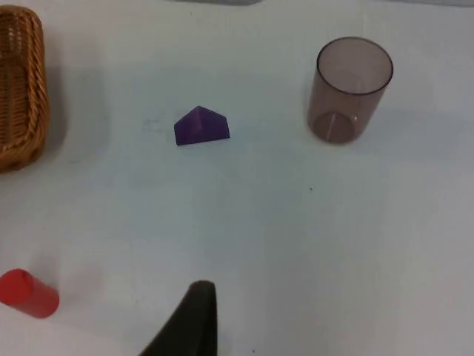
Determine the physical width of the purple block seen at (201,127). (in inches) Probably around 1.5 inches.
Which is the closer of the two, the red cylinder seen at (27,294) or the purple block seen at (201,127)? The red cylinder is in front.
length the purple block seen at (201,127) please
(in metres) Looks like 0.059 metres.
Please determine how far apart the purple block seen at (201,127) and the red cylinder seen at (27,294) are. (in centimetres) It's about 22.2 centimetres.
